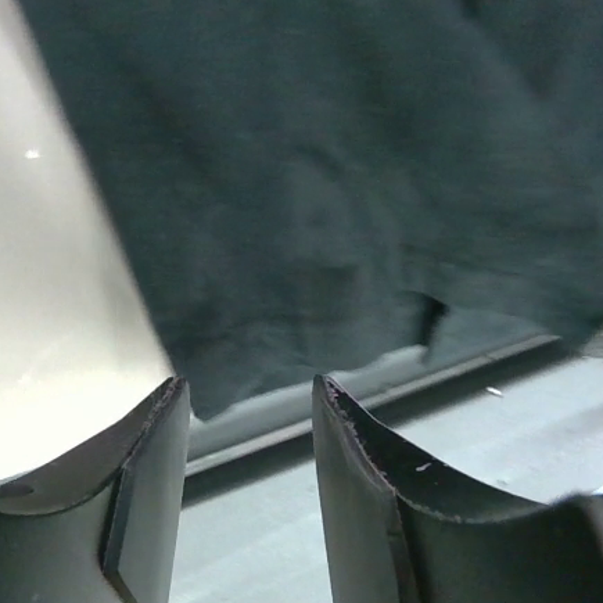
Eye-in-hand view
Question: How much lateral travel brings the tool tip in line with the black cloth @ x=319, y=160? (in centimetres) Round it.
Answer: right 2 centimetres

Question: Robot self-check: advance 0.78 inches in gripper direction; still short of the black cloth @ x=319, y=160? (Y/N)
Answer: Y

